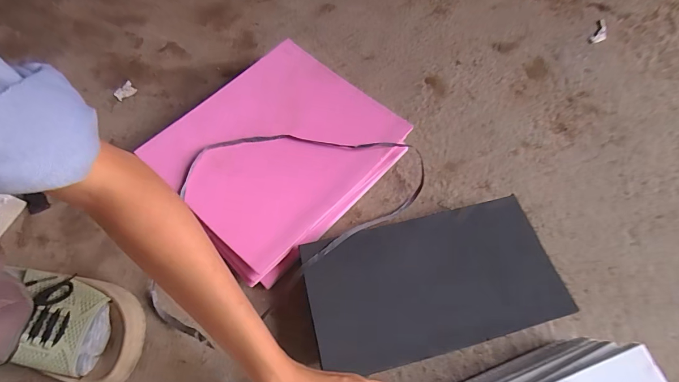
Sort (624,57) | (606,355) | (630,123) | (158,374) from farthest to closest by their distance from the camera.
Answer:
(624,57), (630,123), (158,374), (606,355)

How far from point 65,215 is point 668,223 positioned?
83.4cm

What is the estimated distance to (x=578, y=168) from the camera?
20.15 inches

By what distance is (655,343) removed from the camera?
40.9 cm

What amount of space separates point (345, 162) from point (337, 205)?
0.199 ft

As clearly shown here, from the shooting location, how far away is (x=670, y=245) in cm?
46.3

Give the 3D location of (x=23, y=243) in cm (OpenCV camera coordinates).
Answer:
(-43.3, 7.2, 46.7)

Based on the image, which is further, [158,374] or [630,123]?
[630,123]

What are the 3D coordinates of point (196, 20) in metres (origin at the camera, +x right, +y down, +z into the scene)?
(-0.273, -0.326, 0.653)

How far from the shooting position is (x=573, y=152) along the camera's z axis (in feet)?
1.719

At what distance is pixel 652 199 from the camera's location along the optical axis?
0.488m

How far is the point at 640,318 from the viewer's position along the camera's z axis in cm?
42.1

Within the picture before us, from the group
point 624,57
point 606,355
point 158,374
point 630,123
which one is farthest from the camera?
point 624,57

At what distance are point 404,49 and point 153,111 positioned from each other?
443mm

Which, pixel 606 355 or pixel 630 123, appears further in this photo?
pixel 630 123

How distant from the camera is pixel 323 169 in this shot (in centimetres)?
46.3

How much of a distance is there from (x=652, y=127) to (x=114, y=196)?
28.41 inches

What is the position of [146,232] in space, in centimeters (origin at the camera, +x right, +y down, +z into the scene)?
(-14.3, 3.1, 25.3)

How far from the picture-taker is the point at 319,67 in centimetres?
52.5

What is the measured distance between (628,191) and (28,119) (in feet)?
2.169

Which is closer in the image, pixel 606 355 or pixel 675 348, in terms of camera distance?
pixel 606 355

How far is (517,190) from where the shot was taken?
19.52 inches

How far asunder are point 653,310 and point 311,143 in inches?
18.77
